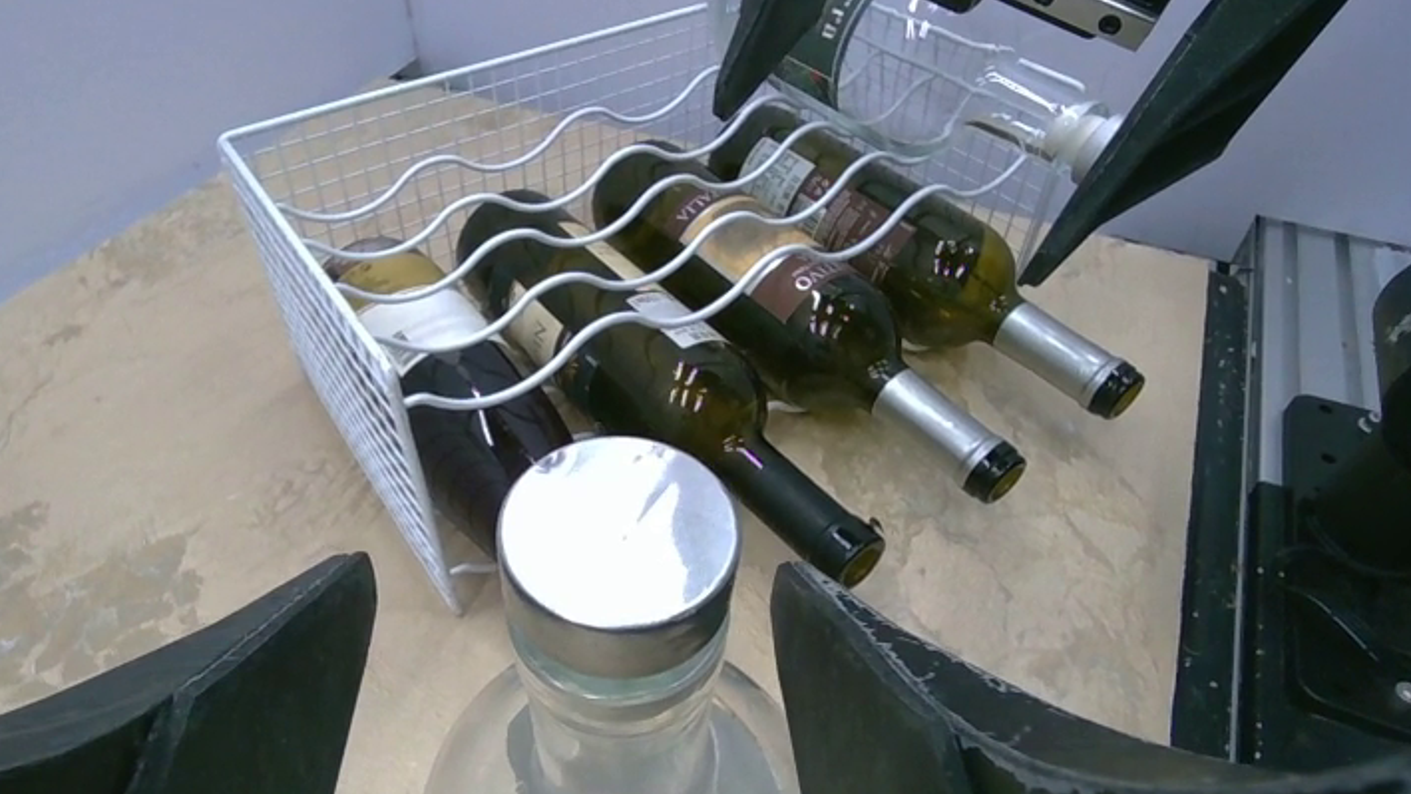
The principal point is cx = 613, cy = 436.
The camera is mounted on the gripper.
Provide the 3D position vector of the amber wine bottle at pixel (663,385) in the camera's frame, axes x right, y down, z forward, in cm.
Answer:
2.2, -2.4, 38.9
